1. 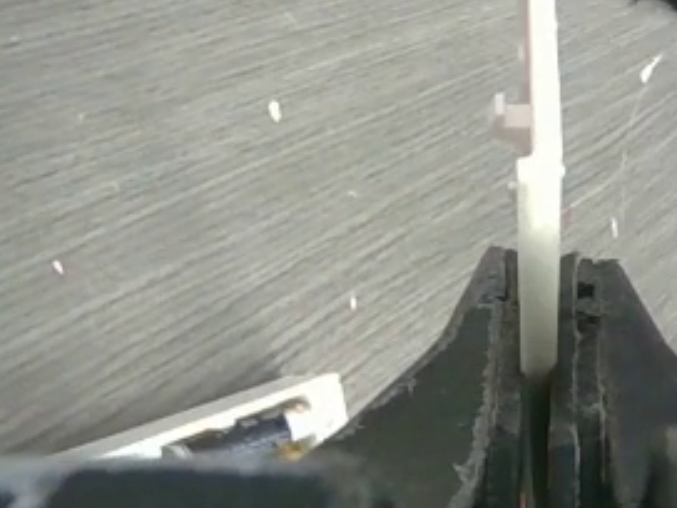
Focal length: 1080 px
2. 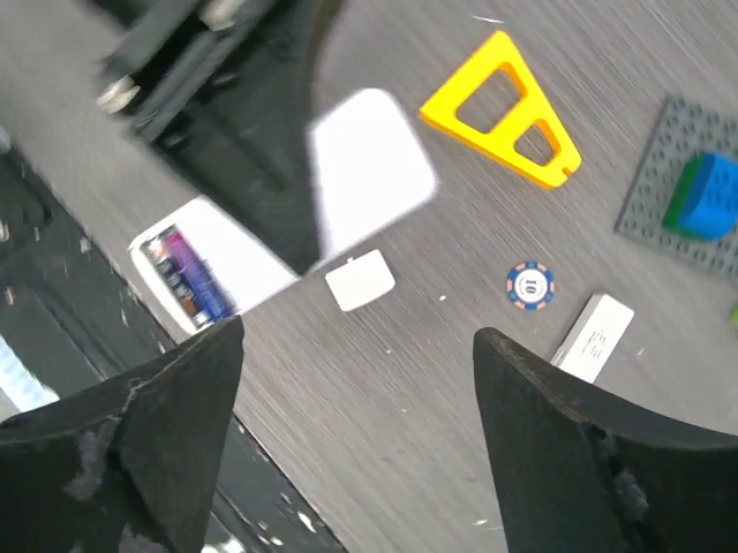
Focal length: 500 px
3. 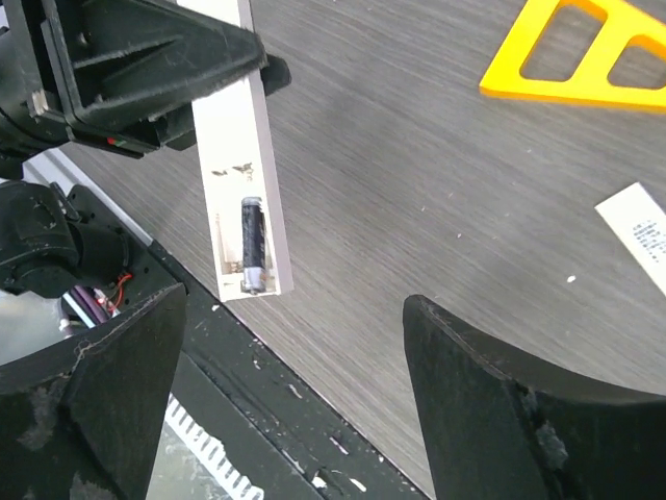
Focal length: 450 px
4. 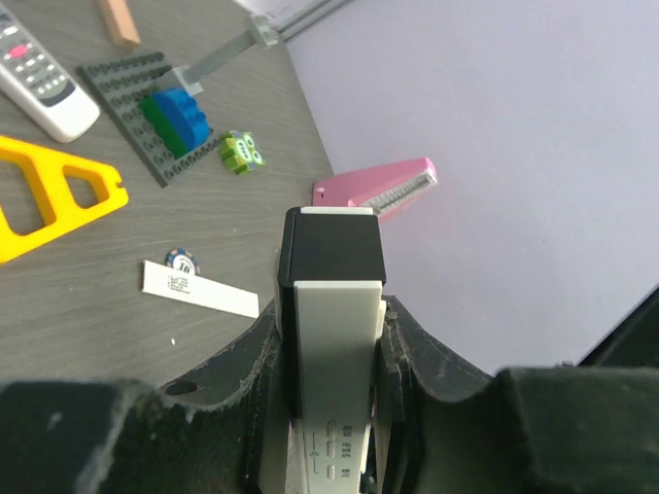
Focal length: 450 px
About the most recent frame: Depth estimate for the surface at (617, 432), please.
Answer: 3.1cm
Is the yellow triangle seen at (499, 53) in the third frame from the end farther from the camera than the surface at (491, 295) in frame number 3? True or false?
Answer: true
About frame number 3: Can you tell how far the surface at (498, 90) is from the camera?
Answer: 33.6cm
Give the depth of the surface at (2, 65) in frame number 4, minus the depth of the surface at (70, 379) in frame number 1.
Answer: 6.1cm
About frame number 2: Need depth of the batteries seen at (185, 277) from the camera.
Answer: 22.2cm
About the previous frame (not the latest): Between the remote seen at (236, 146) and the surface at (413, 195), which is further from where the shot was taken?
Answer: the surface at (413, 195)
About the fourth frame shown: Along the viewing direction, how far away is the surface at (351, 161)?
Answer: 90.4cm
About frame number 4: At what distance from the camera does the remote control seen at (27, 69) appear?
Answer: 34.7cm
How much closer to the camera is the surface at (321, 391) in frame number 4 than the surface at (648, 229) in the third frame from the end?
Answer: 29.9cm
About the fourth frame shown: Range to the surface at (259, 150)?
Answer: 62.2cm
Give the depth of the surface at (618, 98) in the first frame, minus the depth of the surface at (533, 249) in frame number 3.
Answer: 12.6cm
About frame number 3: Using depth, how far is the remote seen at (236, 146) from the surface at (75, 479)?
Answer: 14.8cm
